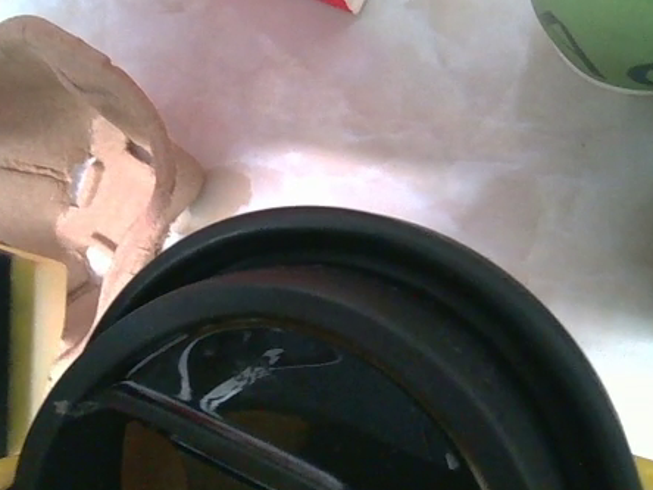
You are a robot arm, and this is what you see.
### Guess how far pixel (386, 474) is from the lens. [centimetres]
About 6.4 cm from the camera.

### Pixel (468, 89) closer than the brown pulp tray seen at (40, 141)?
Yes.

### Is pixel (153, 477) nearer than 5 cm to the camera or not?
No.

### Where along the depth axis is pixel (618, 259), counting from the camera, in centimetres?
About 16.4 cm.

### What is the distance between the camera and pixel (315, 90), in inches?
About 7.9 in from the camera.

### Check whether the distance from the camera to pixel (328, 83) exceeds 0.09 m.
Yes.

